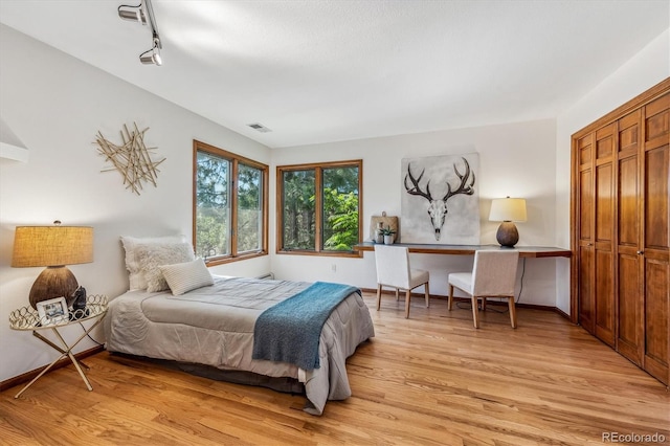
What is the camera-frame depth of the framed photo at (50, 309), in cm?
198.9
